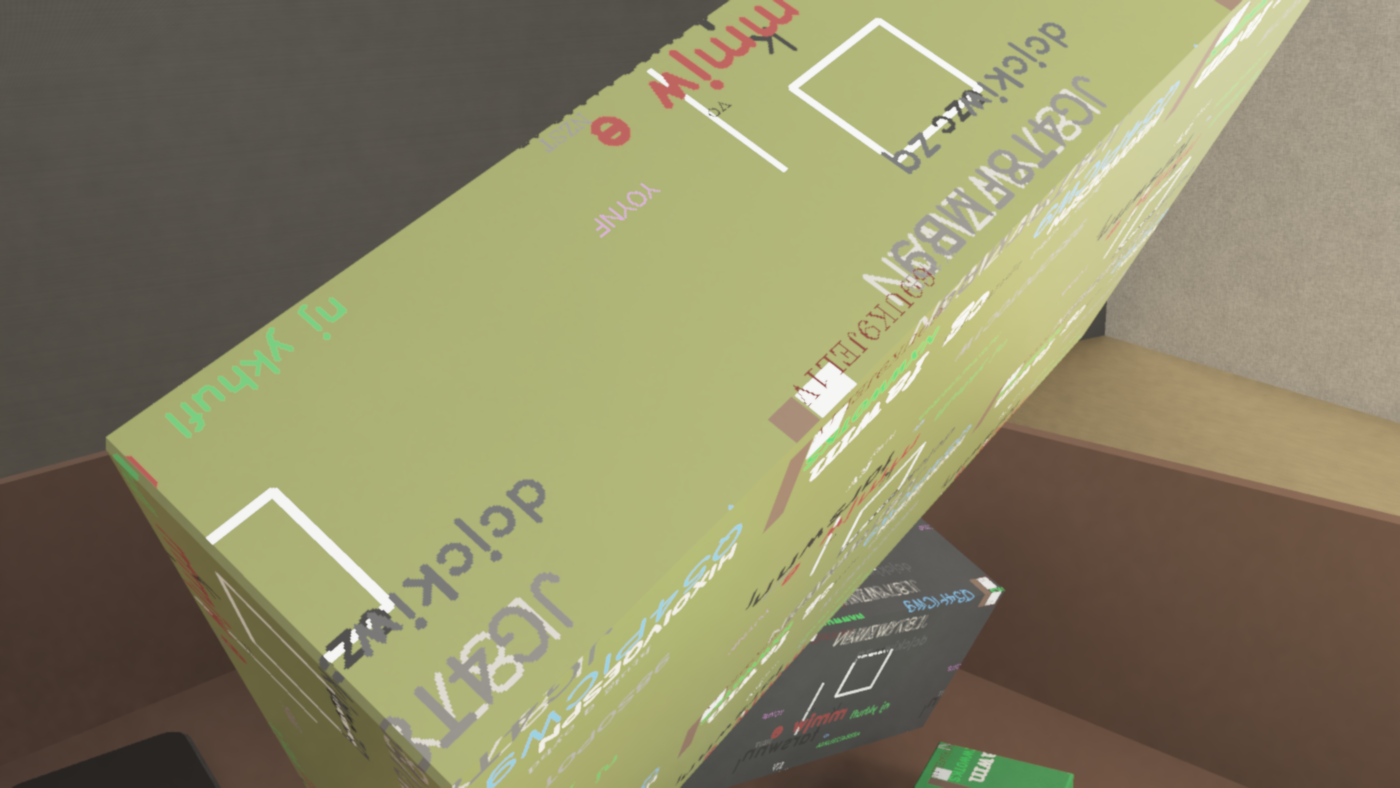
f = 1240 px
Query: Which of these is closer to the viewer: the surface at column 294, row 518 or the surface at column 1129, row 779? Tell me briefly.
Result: The surface at column 294, row 518.
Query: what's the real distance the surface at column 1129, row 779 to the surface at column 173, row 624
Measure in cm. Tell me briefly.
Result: Around 40.5 centimetres, point to point.
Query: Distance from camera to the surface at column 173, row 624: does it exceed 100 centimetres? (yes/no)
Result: no
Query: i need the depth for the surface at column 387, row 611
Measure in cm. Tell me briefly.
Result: It's about 12.9 centimetres away.
